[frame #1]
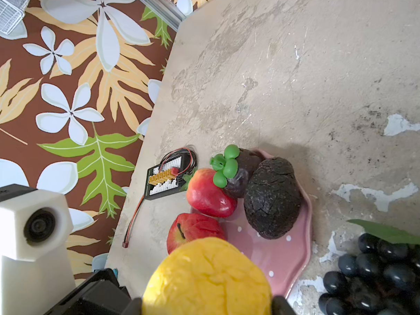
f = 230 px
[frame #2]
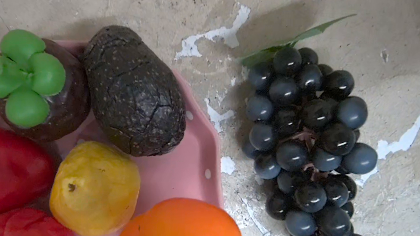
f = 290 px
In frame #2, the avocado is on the left.
